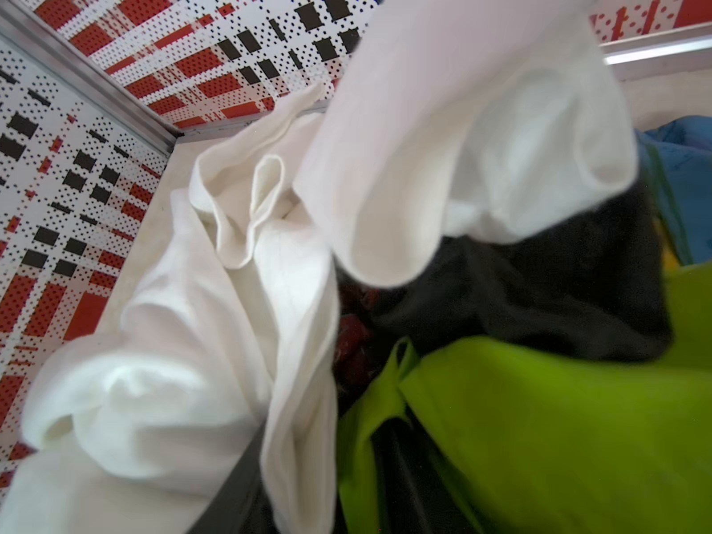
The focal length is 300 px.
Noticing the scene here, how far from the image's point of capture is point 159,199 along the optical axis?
1.340ft

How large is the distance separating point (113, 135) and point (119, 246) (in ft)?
0.529

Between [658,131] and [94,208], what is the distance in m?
0.619

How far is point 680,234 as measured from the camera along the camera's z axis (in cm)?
15.8

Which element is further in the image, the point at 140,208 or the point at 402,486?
the point at 140,208

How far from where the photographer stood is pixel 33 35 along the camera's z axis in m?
0.326

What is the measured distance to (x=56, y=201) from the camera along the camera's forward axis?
38.3cm

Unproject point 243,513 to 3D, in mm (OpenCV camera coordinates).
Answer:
(-22, 46, 59)

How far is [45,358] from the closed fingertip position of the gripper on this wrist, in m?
0.524

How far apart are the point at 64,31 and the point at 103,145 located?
0.133 metres

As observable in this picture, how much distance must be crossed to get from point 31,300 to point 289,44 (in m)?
0.452

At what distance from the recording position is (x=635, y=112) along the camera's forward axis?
0.208m

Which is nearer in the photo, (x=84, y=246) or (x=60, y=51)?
(x=60, y=51)

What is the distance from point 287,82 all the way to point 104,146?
1.004ft

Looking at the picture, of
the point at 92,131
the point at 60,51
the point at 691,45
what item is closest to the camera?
the point at 691,45

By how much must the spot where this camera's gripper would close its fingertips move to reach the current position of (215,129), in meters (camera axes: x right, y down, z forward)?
(-0.213, -0.250, 0.355)

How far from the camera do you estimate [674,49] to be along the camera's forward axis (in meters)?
0.234

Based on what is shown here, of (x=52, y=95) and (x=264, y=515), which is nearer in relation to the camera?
(x=264, y=515)

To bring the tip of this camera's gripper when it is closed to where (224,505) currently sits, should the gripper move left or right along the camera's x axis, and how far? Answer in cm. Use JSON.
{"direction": "left", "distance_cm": 1.9}

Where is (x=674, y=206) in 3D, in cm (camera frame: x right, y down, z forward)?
(16.0, -2.9, 16.1)

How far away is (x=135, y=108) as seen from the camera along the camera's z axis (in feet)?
1.415

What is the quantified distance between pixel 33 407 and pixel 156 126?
51.0cm

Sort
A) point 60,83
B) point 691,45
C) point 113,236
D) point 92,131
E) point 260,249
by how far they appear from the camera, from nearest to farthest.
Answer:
point 260,249 → point 691,45 → point 60,83 → point 92,131 → point 113,236

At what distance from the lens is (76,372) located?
77mm

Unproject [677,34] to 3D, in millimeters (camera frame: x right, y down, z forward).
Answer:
(241, -165, 239)

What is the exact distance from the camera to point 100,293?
44.4 centimetres

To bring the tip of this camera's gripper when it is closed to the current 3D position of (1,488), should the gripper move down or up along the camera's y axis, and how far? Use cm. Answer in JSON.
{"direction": "down", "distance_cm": 21.7}
